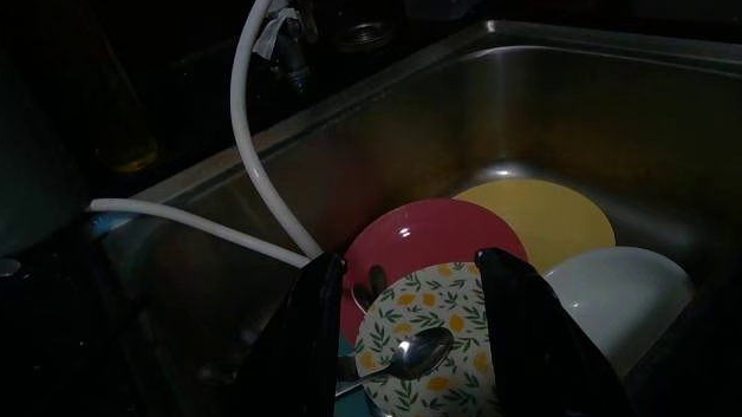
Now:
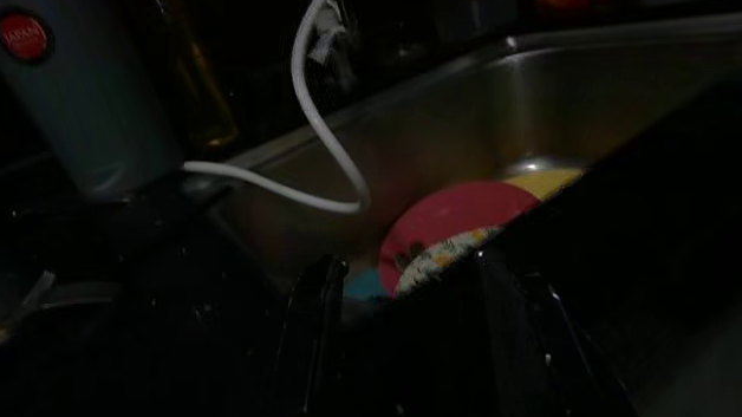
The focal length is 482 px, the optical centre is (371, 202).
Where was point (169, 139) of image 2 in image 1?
[63, 177]
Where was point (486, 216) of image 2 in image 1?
[454, 248]
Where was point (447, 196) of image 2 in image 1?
[411, 213]
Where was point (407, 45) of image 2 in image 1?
[369, 26]
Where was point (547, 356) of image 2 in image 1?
on the gripper
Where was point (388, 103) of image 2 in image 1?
[347, 108]
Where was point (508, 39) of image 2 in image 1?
[488, 23]
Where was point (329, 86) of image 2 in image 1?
[276, 75]
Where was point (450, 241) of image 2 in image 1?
[415, 276]
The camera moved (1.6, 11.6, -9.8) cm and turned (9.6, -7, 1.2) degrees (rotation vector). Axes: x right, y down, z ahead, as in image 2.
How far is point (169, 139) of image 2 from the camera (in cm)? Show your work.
Same point in image 1: (63, 177)
Lens distortion: small
With the camera's turn undone = (63, 177) rotated by (-9.6, 7, -1.2) degrees = (139, 263)
Disparity in y = 263 - 139 = 124 px
Pixels from centre = 263 - 202 = 61 px
Depth = (focal length * move down - pixels from centre * move ahead) / disparity = (482 * 11.6 - 61 * (-9.8)) / 124 = (5591.2 - (-597.8)) / 124 = 6189 / 124 = 49.9 cm
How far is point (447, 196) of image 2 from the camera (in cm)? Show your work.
Same point in image 1: (411, 213)
Lens distortion: small
With the camera's turn undone = (411, 213) rotated by (-9.6, 7, -1.2) degrees = (474, 294)
Disparity in y = 294 - 196 = 98 px
Pixels from centre = 294 - 202 = 92 px
Depth = (focal length * move down - pixels from centre * move ahead) / disparity = (482 * 11.6 - 92 * (-9.8)) / 98 = (5591.2 - (-901.6)) / 98 = 6492.8 / 98 = 66.3 cm
